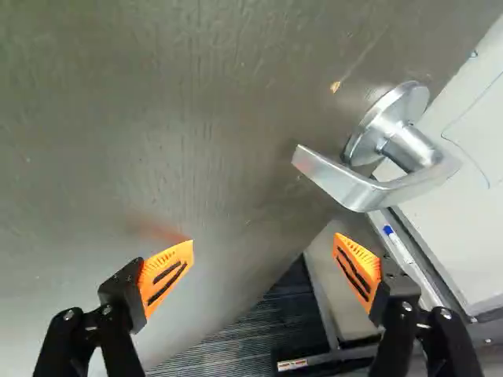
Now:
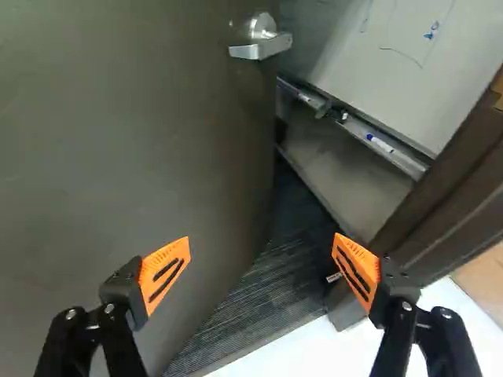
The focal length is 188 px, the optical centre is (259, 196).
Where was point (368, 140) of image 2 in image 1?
[386, 234]
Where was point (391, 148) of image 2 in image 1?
[411, 260]
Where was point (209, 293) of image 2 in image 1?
hidden
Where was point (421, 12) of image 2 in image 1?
out of view
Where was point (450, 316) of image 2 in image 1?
on the gripper
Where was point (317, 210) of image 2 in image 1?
[298, 263]
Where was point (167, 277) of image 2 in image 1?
on the gripper
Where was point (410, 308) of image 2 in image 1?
on the gripper
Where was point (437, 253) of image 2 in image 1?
out of view
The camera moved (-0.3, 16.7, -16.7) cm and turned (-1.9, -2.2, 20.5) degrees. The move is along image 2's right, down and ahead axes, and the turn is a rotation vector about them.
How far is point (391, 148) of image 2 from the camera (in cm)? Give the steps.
In image 1: (411, 260)
Lens distortion: small
With the camera's turn undone = (411, 260) rotated by (1.9, 2.2, -20.5) degrees = (435, 195)
Disparity in y = 195 - 148 = 47 px
Pixels from centre = 195 - 196 = -1 px
Depth = (focal length × move down - pixels from centre × move ahead) / disparity = (188 × 16.7 - (-1) × (-16.7)) / 47 = (3139.6 - 16.7) / 47 = 3122.9 / 47 = 66.4 cm
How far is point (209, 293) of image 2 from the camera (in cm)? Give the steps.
In image 1: hidden, so can't triangulate
Estimated depth ≈ 76.0 cm
